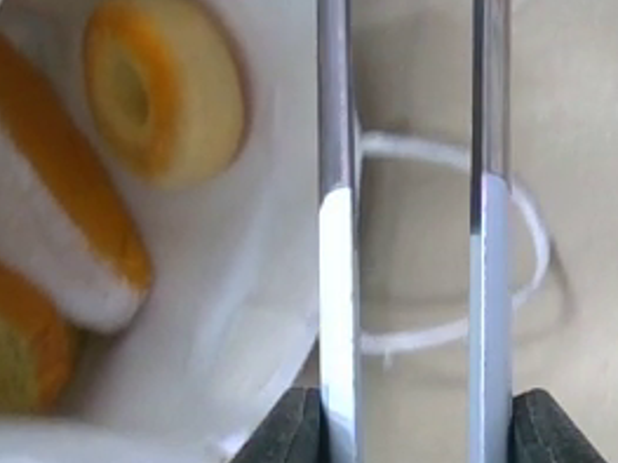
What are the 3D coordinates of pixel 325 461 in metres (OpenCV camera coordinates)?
(0.002, 0.028, 0.121)

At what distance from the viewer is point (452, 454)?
0.382 m

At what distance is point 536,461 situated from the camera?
0.108 meters

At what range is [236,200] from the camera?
0.457 metres

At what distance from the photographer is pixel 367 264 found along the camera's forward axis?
1.375 ft

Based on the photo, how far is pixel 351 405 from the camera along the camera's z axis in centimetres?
13.1

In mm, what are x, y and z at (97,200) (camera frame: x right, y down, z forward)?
(-92, -13, 469)

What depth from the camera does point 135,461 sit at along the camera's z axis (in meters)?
0.370

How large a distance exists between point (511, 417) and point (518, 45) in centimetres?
27.8

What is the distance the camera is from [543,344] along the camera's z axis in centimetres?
36.1

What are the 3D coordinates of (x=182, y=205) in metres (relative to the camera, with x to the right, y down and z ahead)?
(-0.057, -0.011, 0.482)

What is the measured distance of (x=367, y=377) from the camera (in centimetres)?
41.2

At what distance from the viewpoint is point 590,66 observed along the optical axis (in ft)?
1.187
